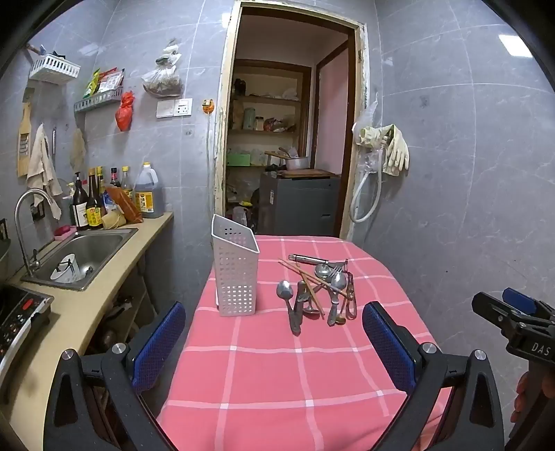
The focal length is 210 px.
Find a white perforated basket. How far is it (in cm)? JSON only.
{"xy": [236, 246], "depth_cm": 32.8}
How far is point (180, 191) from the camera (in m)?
0.92
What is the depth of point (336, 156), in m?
1.57
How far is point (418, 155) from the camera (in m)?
0.73
